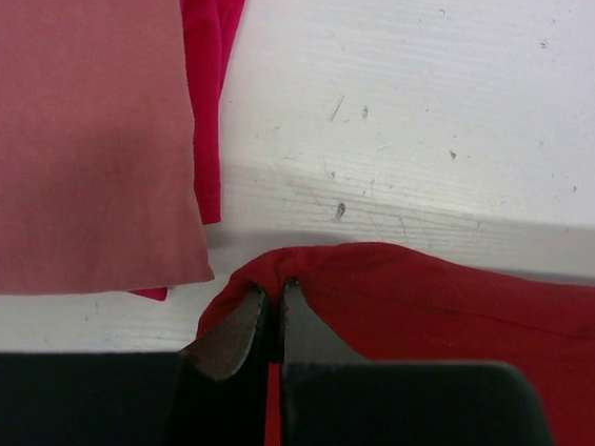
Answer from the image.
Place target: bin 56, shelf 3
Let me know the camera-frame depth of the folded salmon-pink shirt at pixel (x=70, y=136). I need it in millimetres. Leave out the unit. 148
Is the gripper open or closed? The gripper is closed, pinching some fabric.
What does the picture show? A dark gripper holds the edge of a red cloth on a scuffed white surface, with pink and bright pinkish-red cloths lying at the left.
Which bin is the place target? The place target is bin 56.
